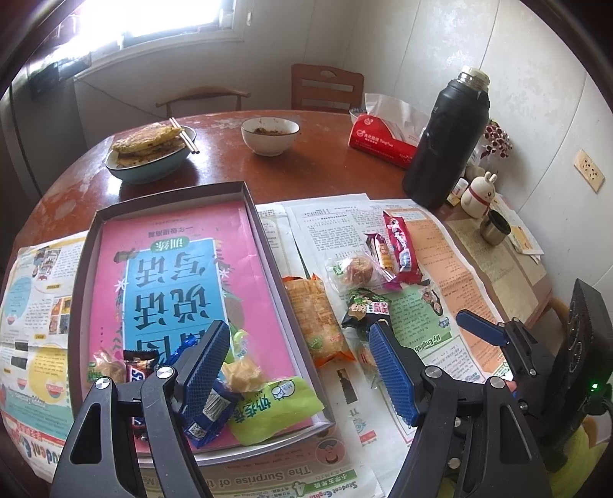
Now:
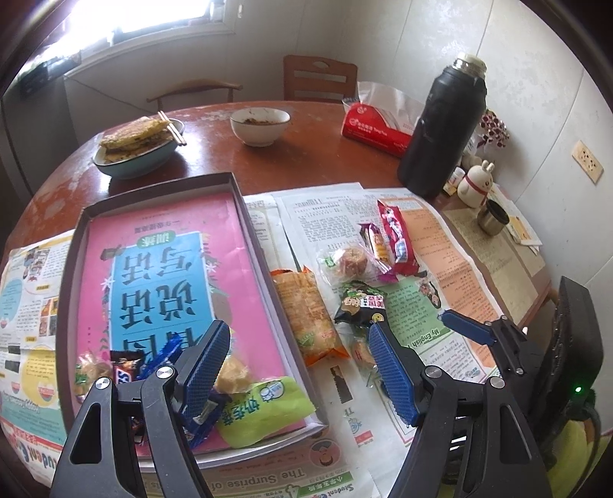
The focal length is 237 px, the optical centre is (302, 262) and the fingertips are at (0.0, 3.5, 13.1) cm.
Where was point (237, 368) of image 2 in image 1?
[250, 368]
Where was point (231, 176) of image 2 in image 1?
[243, 185]
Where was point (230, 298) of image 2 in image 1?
[242, 303]
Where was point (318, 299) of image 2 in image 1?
[326, 305]
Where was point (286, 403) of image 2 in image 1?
[296, 402]
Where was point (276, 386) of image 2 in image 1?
[287, 385]
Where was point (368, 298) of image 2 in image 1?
[374, 304]
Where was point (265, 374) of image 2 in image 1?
[276, 374]
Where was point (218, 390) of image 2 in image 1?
[231, 388]
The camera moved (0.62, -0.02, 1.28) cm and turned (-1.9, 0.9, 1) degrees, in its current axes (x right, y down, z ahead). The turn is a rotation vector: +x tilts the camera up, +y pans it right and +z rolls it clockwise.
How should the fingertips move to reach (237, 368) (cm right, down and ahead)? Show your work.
Match in image 1: (250, 368)
Lens distortion: too large to triangulate
Depth ≈ 15.4 cm
Right of the camera ≈ -4.7 cm
Down from the camera ≈ 7.7 cm
Offset = (right, down, depth) - fingertips = (-4.7, 7.7, 15.4) - (0.0, 3.5, 13.1) = (-4.7, 4.2, 2.3) cm
Between the fingers? no
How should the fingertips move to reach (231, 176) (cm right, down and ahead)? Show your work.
Match in image 1: (243, 185)
Lens distortion: small
Without the rotation = (243, 185) rotated by (1.9, -0.9, -1) degrees = (237, 177)
Disparity in x = 237 - 231 = 6 px, too small to triangulate
Depth ≈ 28.0 cm
Right of the camera ≈ -9.0 cm
Down from the camera ≈ -11.0 cm
Offset = (right, down, depth) - fingertips = (-9.0, -11.0, 28.0) - (0.0, 3.5, 13.1) = (-9.0, -14.5, 14.9) cm
Between the fingers? no
